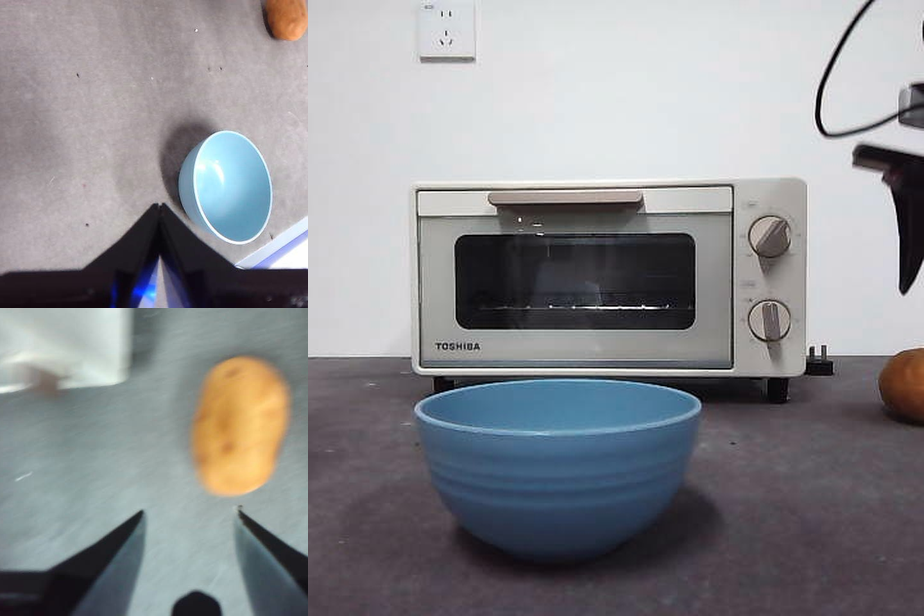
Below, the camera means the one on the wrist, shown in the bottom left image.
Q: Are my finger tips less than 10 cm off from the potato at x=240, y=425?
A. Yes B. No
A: A
